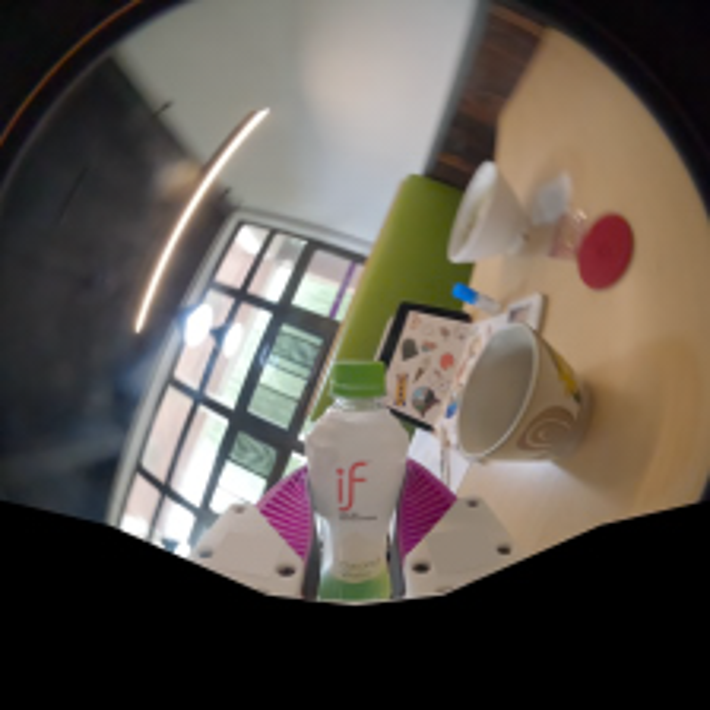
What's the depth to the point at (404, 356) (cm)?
58.4 cm
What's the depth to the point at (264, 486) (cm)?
275.9 cm
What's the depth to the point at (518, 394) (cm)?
22.0 cm
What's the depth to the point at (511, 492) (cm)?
20.9 cm
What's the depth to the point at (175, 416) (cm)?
281.9 cm
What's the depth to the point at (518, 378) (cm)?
21.7 cm
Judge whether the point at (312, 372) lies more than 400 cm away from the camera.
no
